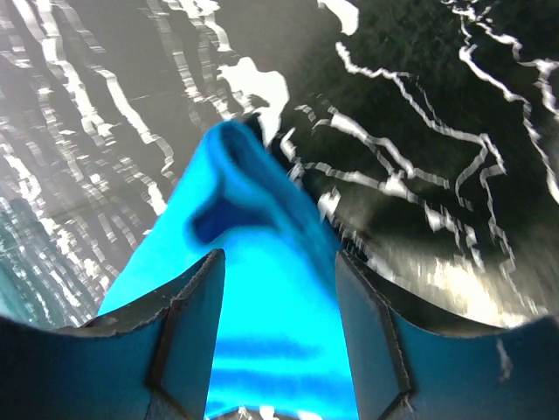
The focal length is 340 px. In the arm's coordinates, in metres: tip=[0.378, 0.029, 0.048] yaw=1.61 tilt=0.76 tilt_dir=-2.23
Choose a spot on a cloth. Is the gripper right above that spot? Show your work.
Cloth: pixel (280, 358)
Where the gripper would land: (297, 245)
Offset right in the picture: about -0.014 m
Offset up in the picture: about -0.083 m
Picture right, in the arm's axes = (cos(yaw), sin(yaw)) = (cos(1.61), sin(1.61)) = (-0.039, 0.999)
Picture up, in the arm's axes = (-sin(yaw), cos(yaw)) = (-0.999, -0.039)
Move = offset right * picture right + offset up * picture up = -0.014 * (-0.039, 0.999) + (-0.083) * (-0.999, -0.039) = (0.083, -0.011) m
New position = tip + move = (0.378, 0.029) + (0.083, -0.011) = (0.461, 0.018) m
Distance to move = sqrt(0.083^2 + (-0.011)^2) = 0.084 m
Lined up (within 0.02 m)? 0.084 >= 0.02, so no
